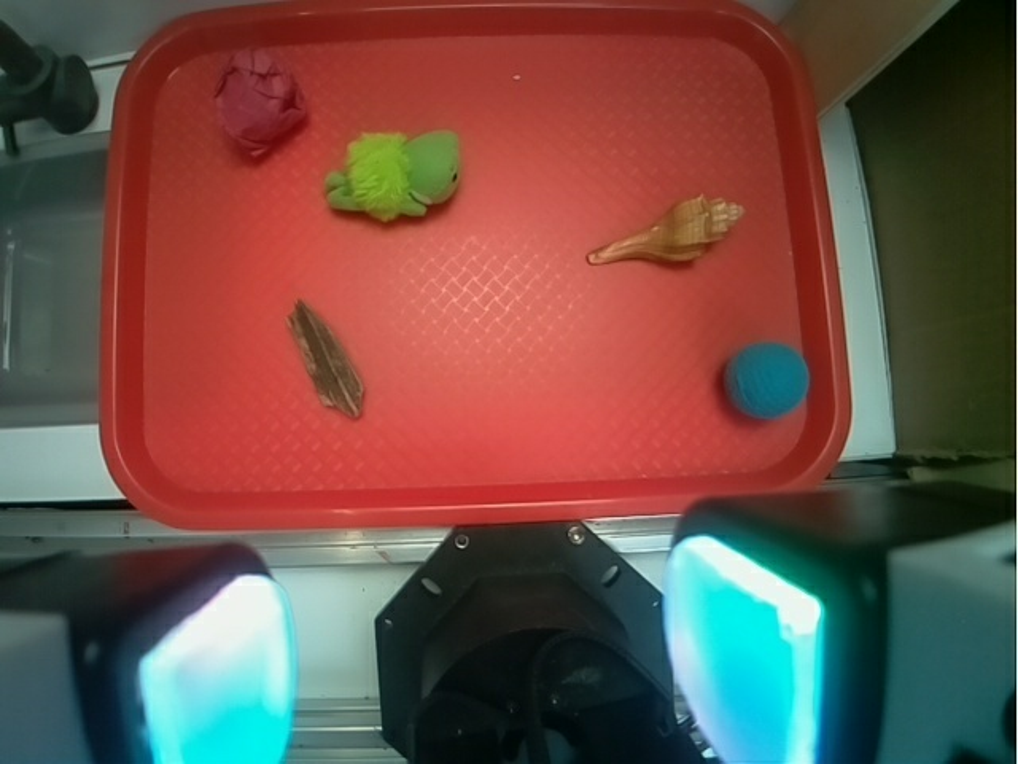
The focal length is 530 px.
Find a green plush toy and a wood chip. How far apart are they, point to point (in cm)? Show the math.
Green plush toy: at (395, 174), depth ≈ 25.8 cm
Wood chip: at (326, 360), depth ≈ 27.8 cm
Offset in the image plane ≈ 9.9 cm
Depth offset = 27.8 − 25.8 = 2.0 cm
Total distance = √(offset in the image plane² + depth offset²) = √(9.9² + 2.0²) = 10.1 cm
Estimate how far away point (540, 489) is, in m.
0.277
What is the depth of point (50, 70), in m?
0.261
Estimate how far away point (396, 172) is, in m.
0.258
